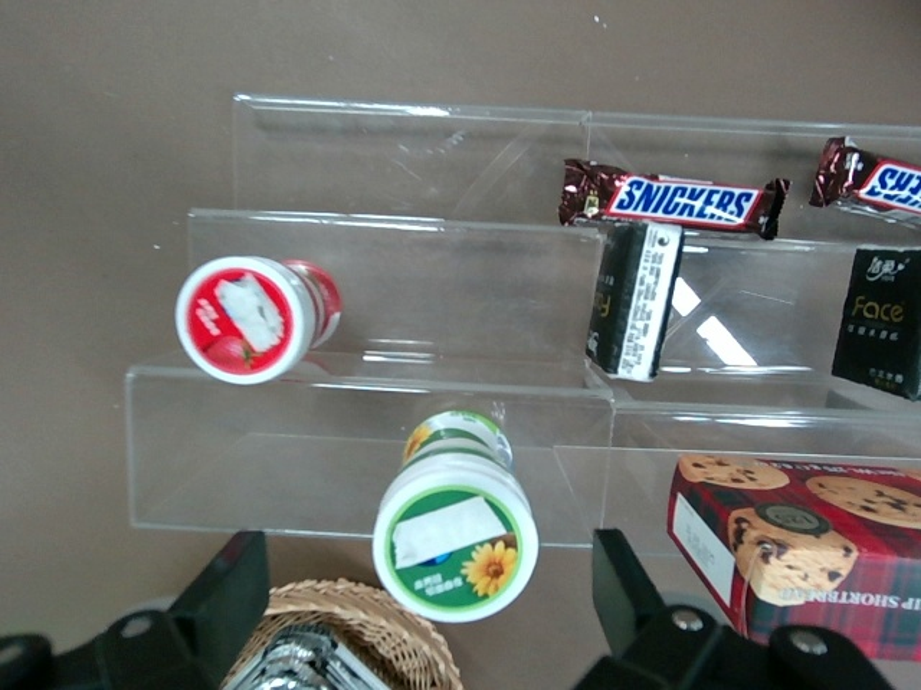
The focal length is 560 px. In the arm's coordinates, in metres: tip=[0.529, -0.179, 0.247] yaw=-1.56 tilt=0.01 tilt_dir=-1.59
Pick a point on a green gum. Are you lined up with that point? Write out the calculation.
Green gum: at (456, 534)
Going straight down, the gripper lands at: (437, 498)
Gap right in the picture ≈ 0.006 m
Gap up in the picture ≈ -0.012 m
Picture right, in the arm's axes = (cos(yaw), sin(yaw)) = (cos(-1.56), sin(-1.56)) = (0.011, -1.000)
Picture up, in the arm's axes = (-sin(yaw), cos(yaw)) = (1.000, 0.011)
Move = gap right × picture right + gap up × picture up = 0.006 × (0.011, -1.000) + (-0.012) × (1.000, 0.011) = (-0.012, -0.006) m
New position = tip + move = (0.529, -0.179) + (-0.012, -0.006) = (0.517, -0.185) m
Length of the move = √((-0.012)² + (-0.006)²) = 0.013 m
Lined up (within 0.02 m)? 0.013 < 0.02, so yes
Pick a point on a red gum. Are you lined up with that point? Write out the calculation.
Red gum: at (245, 318)
Going straight down, the gripper lands at: (437, 498)
Gap right in the picture ≈ -0.082 m
Gap up in the picture ≈ 0.056 m
Picture right, in the arm's axes = (cos(yaw), sin(yaw)) = (cos(-1.56), sin(-1.56)) = (0.011, -1.000)
Picture up, in the arm's axes = (-sin(yaw), cos(yaw)) = (1.000, 0.011)
Move = gap right × picture right + gap up × picture up = -0.082 × (0.011, -1.000) + 0.056 × (1.000, 0.011) = (0.055, 0.083) m
New position = tip + move = (0.529, -0.179) + (0.055, 0.083) = (0.584, -0.096) m
Length of the move = √(0.055² + 0.083²) = 0.100 m
Lined up (within 0.02 m)? 0.100 ≥ 0.02, so no
